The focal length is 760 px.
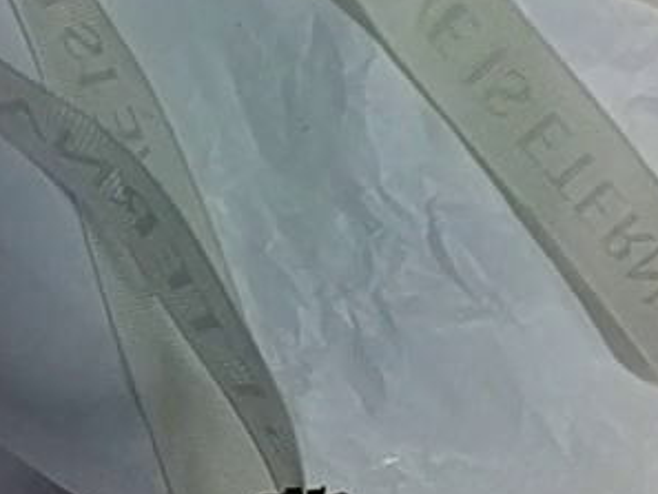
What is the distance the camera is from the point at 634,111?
5.58 inches

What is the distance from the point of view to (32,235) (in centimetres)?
12.5

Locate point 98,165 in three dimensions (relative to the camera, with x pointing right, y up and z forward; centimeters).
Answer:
(-3.9, 1.3, 12.2)

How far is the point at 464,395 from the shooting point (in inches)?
5.73

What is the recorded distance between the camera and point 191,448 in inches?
5.27

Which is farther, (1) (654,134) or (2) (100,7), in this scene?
(1) (654,134)

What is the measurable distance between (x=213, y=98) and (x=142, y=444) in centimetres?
6.4

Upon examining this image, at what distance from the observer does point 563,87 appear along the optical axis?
0.13m

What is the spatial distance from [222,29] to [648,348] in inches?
4.18

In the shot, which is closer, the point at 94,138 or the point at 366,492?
the point at 94,138

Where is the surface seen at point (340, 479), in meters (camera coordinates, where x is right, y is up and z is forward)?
(0.002, -0.045, 0.141)

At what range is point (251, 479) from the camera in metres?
0.14

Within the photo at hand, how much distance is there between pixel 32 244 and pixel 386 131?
0.07 m

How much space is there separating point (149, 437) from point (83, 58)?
68 millimetres

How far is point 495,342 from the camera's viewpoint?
145mm

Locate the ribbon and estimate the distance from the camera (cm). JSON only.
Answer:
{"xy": [506, 151], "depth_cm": 13.7}

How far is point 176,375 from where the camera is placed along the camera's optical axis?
132 millimetres
